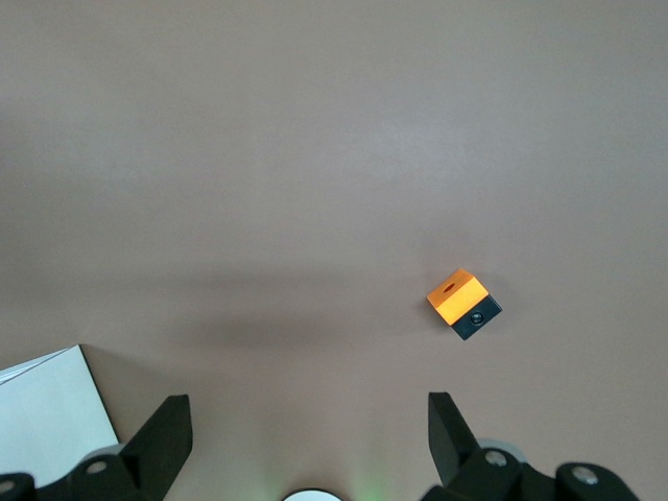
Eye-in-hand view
[request] If I drew a straight line from the spot at column 311, row 364 to the spot at column 596, row 437, how long would it be, in m?
[reply] 0.489 m
[request] I want to know how far the spot at column 563, row 65 is from the camera. (Unit: m)
[reply] 0.591 m
[request] the depth at the spot at column 596, row 437, in m?
[reply] 0.665 m
[request] Please identify which of the spot at column 468, row 286 and the spot at column 311, row 364 is nearest the camera.
[reply] the spot at column 468, row 286
[request] depth of the spot at column 638, row 204
(Unit: m)
[reply] 0.612 m
[request] Along the viewing direction, how far away is the spot at column 418, row 255, in m?
[reply] 0.638 m
